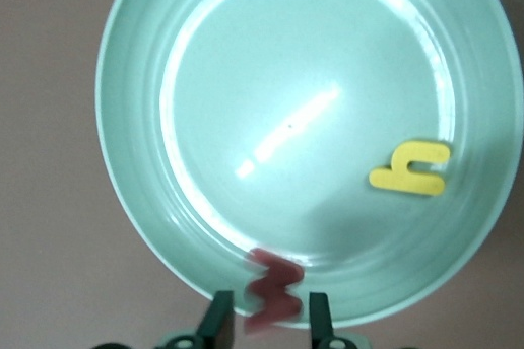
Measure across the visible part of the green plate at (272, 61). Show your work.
True span ~ 19.7 cm
Edge pixels: (99, 128), (523, 128)
Span in pixels = 523 - 99 = 424 px
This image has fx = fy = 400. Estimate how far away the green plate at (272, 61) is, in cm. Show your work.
Distance = focal length * true span / span in pixels = 400 * 19.7 / 424 = 18.6 cm
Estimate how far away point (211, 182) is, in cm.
21.8
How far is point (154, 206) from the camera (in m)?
0.22
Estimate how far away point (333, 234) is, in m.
0.20
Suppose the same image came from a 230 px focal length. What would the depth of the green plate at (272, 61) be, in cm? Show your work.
Distance = focal length * true span / span in pixels = 230 * 19.7 / 424 = 10.7 cm
